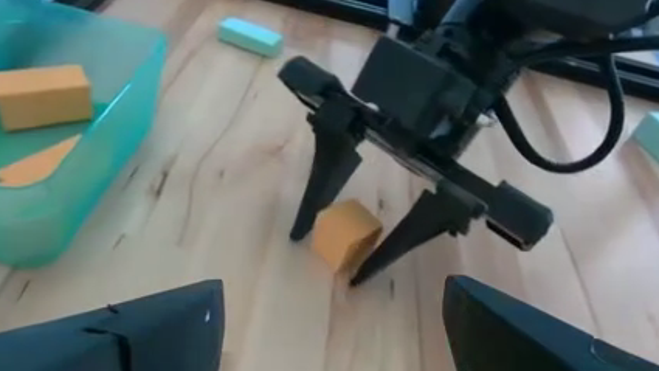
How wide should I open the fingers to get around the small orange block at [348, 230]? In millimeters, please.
40 millimeters
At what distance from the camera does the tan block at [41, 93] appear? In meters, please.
0.34 meters
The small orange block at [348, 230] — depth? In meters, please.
0.30 meters
